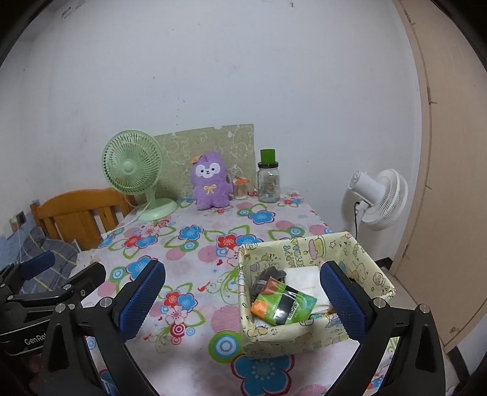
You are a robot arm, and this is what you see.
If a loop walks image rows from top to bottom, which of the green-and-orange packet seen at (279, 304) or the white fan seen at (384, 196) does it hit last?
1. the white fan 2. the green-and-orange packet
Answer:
2. the green-and-orange packet
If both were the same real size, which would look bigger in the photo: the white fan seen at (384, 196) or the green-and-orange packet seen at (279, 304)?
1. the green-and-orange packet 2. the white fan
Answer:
1. the green-and-orange packet
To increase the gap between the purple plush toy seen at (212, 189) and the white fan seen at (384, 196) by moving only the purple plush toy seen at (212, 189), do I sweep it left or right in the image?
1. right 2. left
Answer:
2. left
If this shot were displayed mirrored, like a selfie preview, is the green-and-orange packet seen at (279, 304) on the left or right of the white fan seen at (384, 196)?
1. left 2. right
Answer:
2. right
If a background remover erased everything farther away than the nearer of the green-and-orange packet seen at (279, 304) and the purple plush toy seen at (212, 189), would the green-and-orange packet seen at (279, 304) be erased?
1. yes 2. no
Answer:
2. no
